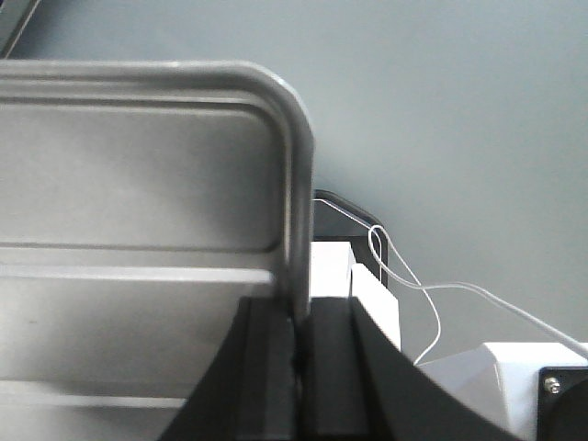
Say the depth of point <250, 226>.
0.116 metres
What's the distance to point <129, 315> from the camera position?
0.121 metres
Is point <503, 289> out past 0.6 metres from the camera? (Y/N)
Y
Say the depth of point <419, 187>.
1.023 metres
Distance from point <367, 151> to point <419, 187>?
0.146 metres
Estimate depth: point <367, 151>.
1.008 metres
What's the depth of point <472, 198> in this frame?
1.029 metres
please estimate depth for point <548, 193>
1.063 metres
